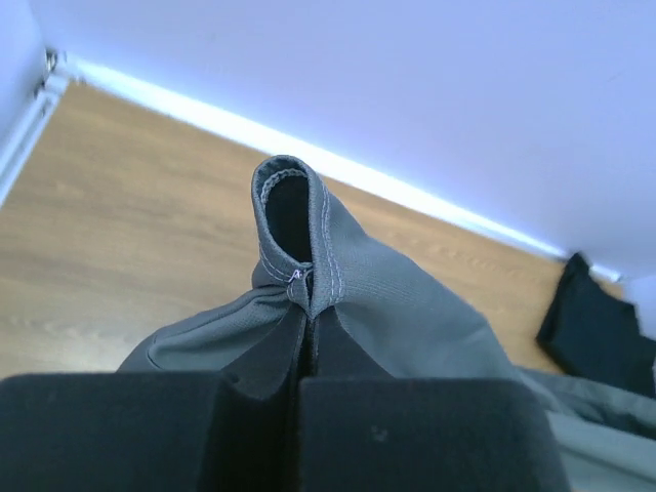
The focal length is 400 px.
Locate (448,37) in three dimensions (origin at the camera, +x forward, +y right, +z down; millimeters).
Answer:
(448, 133, -241)

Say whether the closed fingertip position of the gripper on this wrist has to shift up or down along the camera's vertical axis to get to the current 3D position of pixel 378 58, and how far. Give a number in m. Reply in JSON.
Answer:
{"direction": "up", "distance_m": 0.253}

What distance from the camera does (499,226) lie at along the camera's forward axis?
778 millimetres

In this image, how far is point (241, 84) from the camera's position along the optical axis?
21.87 inches

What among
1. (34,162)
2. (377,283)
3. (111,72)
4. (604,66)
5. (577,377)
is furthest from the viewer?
(577,377)

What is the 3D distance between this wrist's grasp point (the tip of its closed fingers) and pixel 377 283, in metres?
0.03

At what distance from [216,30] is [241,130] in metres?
0.16

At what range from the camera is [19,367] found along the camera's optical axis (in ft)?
1.36

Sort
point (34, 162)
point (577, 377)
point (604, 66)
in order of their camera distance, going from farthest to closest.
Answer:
1. point (577, 377)
2. point (34, 162)
3. point (604, 66)

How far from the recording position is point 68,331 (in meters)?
0.44

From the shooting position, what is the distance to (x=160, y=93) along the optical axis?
58.2 cm

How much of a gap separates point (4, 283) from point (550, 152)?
0.72 meters

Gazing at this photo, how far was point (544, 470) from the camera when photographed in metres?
0.03

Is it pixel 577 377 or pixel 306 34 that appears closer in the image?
pixel 306 34

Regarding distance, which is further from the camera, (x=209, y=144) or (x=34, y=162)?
(x=209, y=144)

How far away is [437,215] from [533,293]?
245mm

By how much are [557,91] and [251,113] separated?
0.42 metres

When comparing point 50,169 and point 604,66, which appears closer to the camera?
point 604,66

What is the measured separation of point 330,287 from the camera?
0.13 m

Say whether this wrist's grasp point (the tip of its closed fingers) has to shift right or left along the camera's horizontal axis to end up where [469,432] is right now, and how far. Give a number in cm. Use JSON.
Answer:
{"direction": "right", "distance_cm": 1.7}

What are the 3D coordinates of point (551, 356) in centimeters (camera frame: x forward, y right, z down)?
(71.2, 39.6, 18.8)

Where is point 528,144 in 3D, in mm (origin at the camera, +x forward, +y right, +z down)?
(577, 287, -155)

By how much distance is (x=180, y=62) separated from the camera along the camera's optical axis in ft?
1.76

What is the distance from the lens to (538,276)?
2.567ft

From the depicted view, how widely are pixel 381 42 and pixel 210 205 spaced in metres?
0.30

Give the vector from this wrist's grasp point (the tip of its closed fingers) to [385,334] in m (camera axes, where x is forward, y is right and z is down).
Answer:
(0.022, 0.030, 0.017)

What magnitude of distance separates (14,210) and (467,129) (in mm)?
586
